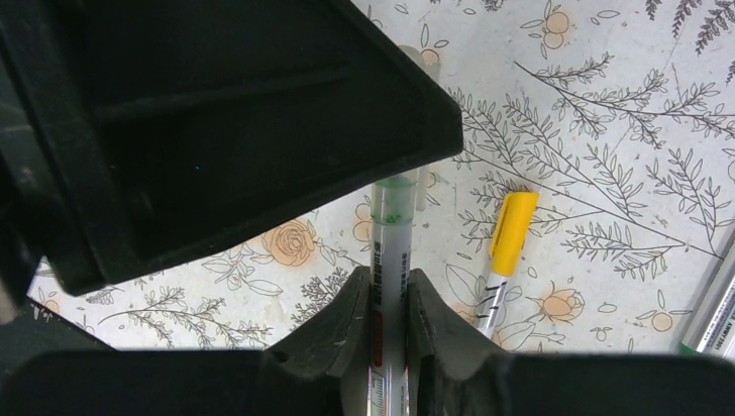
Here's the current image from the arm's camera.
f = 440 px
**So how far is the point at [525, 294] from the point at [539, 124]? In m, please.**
0.083 meters

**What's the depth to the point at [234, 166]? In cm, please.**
7.9 centimeters

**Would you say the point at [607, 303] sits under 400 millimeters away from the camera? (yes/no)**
yes

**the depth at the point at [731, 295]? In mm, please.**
181 millimeters

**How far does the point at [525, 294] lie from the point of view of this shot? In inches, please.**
8.3 inches

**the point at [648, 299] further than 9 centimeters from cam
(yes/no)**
yes

